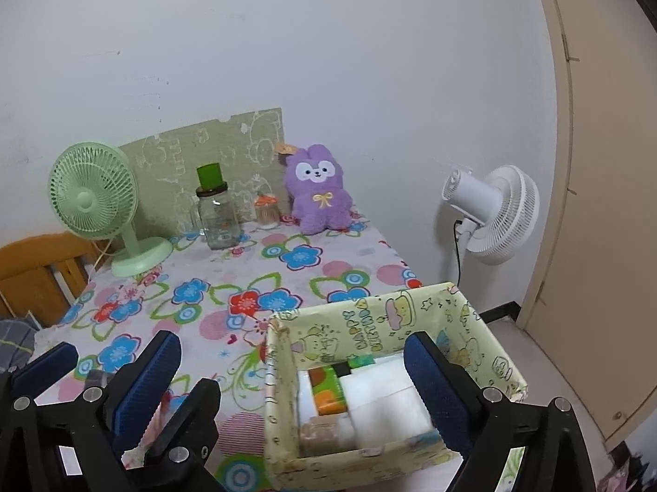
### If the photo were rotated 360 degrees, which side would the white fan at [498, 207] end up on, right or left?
Right

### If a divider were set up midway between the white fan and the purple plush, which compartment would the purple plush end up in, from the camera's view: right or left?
Left

